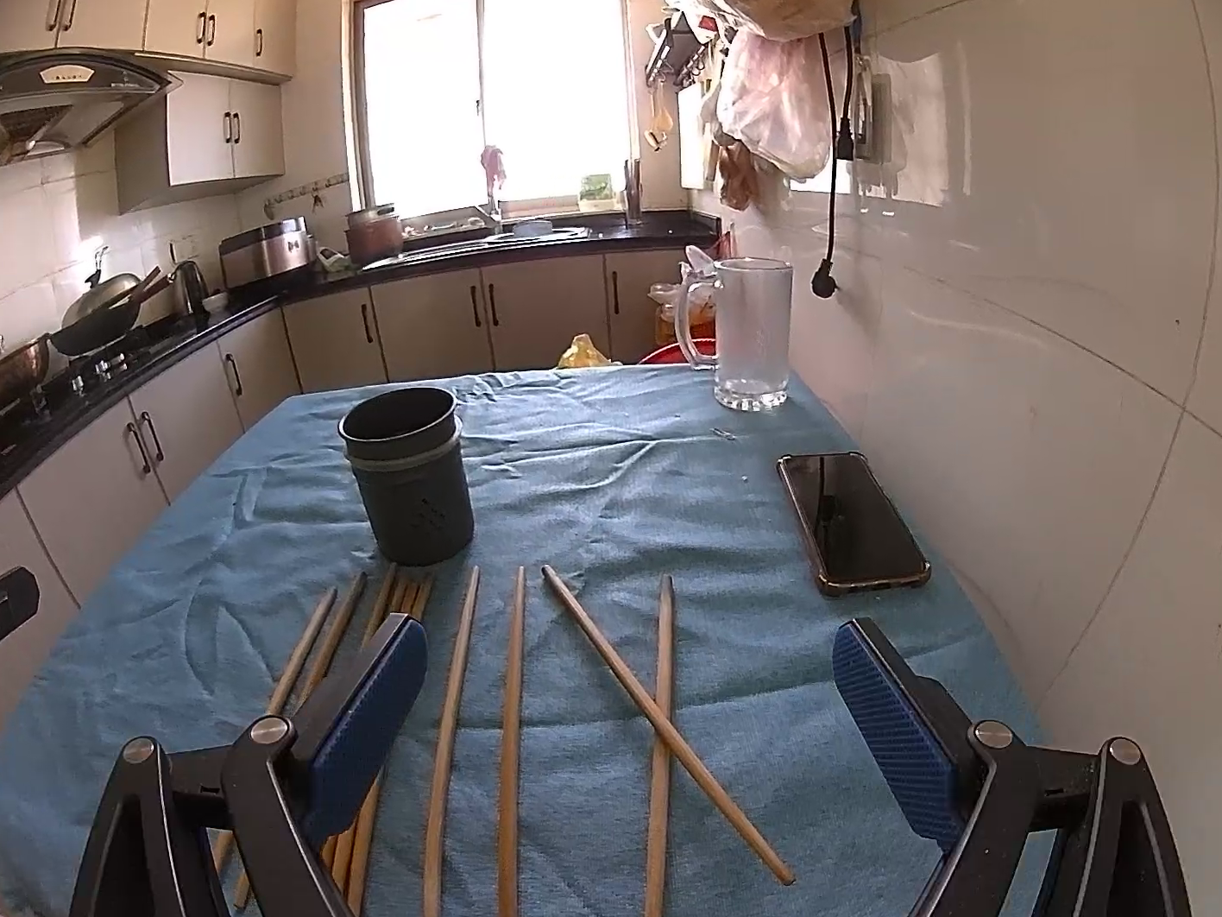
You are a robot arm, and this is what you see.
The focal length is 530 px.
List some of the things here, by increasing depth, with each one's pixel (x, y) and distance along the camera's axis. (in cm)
1. wooden chopstick: [343, 843], 16.7 cm
2. wooden chopstick: [661, 724], 22.6 cm
3. dark gray cup: [403, 450], 29.9 cm
4. black smartphone: [855, 539], 33.8 cm
5. clear glass mug: [751, 365], 53.0 cm
6. plastic bag: [772, 97], 61.1 cm
7. plastic bag: [582, 352], 96.4 cm
8. plastic bag: [737, 174], 100.0 cm
9. silver rice cooker: [283, 247], 137.3 cm

